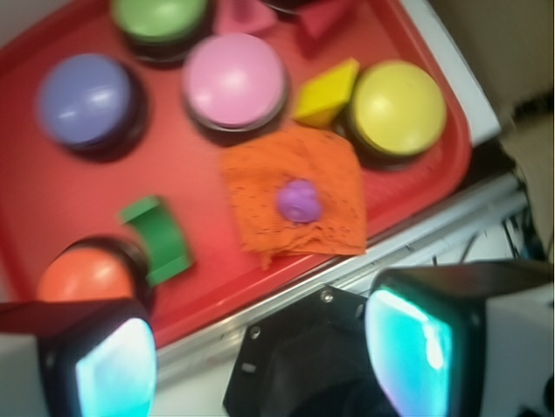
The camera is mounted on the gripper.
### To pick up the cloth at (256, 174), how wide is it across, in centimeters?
9.8cm

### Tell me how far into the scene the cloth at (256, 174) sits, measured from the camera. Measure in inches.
8.4in

